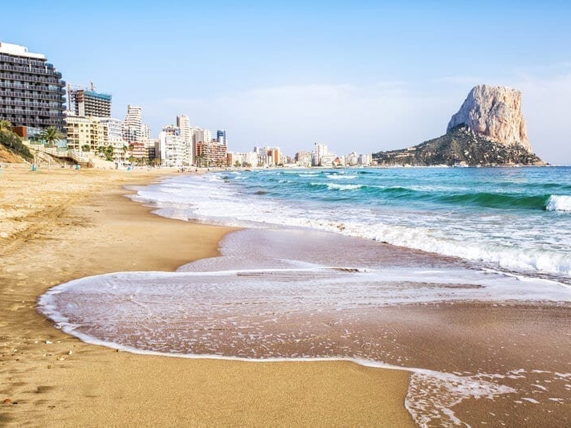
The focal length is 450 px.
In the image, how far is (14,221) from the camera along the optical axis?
12654 mm

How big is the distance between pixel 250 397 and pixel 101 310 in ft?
9.83

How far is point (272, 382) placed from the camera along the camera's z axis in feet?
11.4

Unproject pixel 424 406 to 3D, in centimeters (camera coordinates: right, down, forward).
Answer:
(96, 133, 312)

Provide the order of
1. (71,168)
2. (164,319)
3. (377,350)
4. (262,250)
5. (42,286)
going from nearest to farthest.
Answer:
(377,350) < (164,319) < (42,286) < (262,250) < (71,168)

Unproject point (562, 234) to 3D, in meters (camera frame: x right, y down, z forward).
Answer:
(7.45, 0.54, 11.98)

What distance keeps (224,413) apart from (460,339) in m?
2.64

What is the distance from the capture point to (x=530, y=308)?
18.1 feet

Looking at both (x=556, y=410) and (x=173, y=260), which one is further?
(x=173, y=260)

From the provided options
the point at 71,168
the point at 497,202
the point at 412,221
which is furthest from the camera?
the point at 71,168

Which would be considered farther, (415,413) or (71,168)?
(71,168)

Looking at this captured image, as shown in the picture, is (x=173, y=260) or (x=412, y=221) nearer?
(x=173, y=260)

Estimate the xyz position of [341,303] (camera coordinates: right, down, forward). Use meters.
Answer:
(0.72, 1.15, 5.79)

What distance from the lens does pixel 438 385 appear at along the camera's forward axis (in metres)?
3.44

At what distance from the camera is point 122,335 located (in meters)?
4.60

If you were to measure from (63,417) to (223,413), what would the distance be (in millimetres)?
995

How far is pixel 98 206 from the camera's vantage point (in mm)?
19524

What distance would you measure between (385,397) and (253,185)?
160 feet

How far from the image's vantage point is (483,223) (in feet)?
49.6

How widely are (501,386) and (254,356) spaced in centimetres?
203

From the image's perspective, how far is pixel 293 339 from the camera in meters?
4.50

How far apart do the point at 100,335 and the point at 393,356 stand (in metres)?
2.87

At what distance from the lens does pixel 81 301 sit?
586 cm
